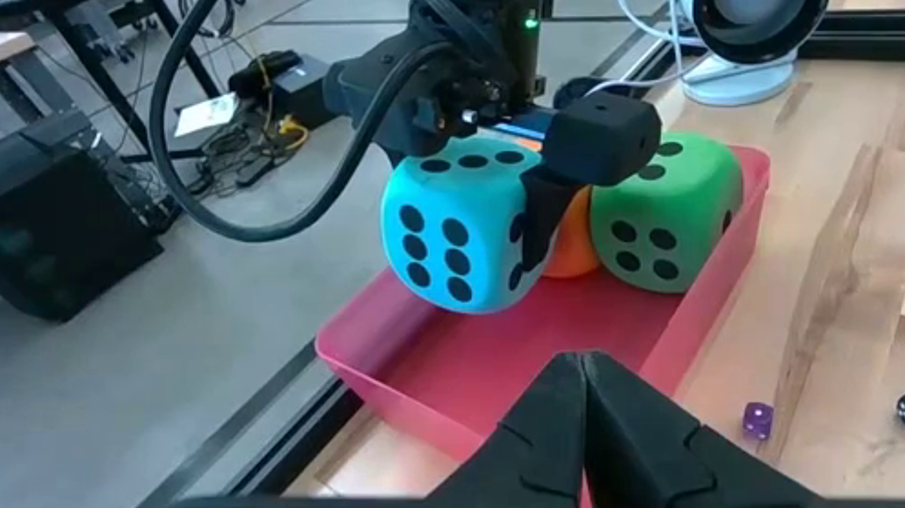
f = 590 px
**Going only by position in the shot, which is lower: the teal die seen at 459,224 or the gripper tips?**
the gripper tips

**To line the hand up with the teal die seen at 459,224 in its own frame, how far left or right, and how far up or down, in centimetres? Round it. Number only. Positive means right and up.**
-5, -3

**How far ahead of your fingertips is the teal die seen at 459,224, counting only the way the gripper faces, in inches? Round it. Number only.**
8

